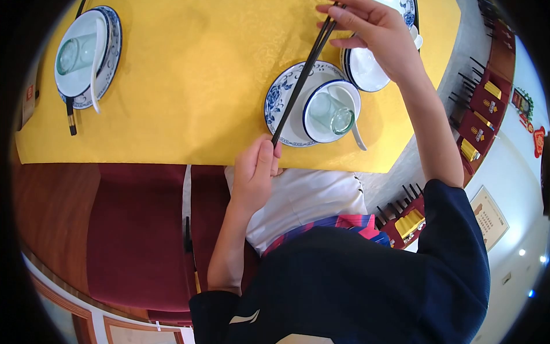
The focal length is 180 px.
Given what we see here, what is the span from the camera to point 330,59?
0.238 meters

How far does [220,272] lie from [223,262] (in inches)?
1.20

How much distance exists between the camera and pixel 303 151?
1.205 ft

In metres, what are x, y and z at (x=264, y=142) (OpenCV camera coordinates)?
(-0.014, -0.041, 0.243)

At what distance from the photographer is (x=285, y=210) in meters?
0.473

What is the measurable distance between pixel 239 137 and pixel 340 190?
0.299m

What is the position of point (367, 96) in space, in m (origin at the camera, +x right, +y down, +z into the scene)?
(0.192, -0.160, 0.313)

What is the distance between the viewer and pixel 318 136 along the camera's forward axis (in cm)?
29.1

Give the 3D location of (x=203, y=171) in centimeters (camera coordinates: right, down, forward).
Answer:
(-27.1, -0.2, 63.6)

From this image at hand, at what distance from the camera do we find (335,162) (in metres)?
0.423

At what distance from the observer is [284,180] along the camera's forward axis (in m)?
0.494

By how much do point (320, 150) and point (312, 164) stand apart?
1.60 inches

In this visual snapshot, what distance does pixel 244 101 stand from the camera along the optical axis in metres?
0.259

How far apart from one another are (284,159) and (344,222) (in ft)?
0.730

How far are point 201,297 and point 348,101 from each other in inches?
17.91

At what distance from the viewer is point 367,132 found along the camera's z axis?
38.7 cm

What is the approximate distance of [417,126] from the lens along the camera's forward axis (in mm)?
190
